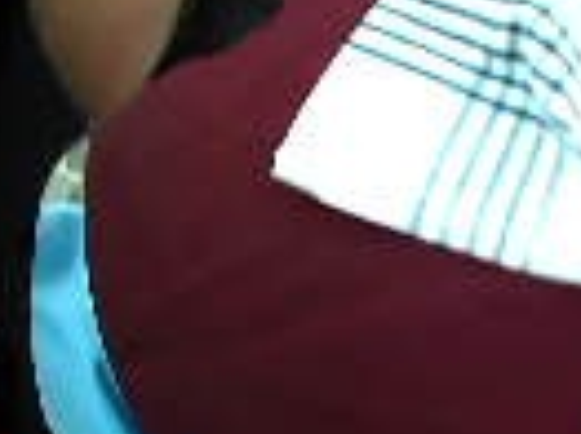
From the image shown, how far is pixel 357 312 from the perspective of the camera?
0.14m

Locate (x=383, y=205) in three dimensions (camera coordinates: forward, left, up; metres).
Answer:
(0.140, -0.036, 0.004)

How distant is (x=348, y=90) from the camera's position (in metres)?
0.15

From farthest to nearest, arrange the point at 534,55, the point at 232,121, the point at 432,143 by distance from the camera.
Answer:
the point at 232,121, the point at 432,143, the point at 534,55

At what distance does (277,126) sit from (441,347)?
0.378ft

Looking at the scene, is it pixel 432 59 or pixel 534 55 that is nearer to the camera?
pixel 534 55

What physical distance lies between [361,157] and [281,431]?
122 millimetres

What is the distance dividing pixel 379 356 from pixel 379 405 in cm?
2.1

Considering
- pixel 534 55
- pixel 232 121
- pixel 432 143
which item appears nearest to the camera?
pixel 534 55

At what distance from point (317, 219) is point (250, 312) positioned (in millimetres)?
50

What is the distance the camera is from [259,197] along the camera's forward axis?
0.549 ft

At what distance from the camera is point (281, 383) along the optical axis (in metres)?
0.15

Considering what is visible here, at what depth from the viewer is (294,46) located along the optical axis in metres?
0.17

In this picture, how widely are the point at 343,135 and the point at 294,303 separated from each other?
2.76 inches

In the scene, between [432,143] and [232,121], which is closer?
[432,143]

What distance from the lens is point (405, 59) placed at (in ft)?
0.47

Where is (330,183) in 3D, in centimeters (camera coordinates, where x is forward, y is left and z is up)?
(15.1, -1.6, 1.3)

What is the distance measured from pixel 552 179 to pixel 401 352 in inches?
3.60

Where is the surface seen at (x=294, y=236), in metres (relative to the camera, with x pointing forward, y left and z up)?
(0.157, -0.002, -0.008)

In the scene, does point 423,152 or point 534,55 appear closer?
point 534,55

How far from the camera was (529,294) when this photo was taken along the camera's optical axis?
0.12 metres

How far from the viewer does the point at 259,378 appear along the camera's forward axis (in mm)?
159

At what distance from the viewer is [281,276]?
158 mm
